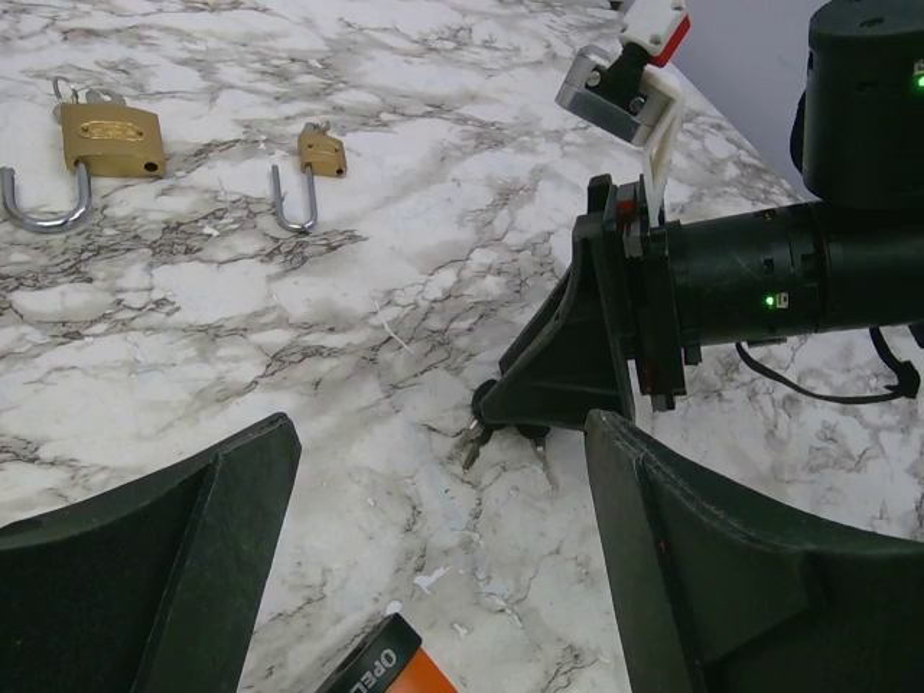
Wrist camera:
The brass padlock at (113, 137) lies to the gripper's left.
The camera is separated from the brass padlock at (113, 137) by 30.9 cm.
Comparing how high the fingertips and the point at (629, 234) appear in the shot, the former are lower.
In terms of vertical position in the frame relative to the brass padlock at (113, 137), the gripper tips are further down.
